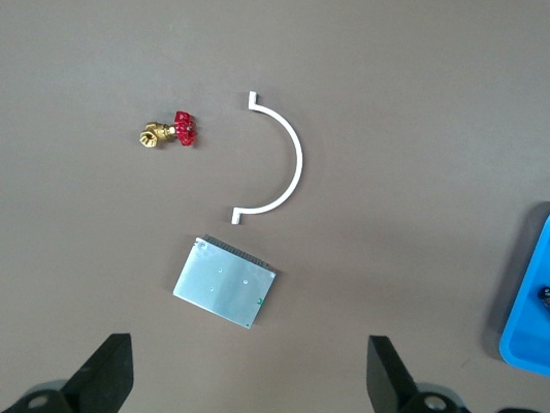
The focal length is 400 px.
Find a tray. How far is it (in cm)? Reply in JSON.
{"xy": [536, 345], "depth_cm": 63.4}
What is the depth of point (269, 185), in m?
0.616
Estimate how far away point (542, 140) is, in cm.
59.4
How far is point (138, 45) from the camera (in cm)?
59.5
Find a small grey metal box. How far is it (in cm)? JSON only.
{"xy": [224, 281], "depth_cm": 60.0}
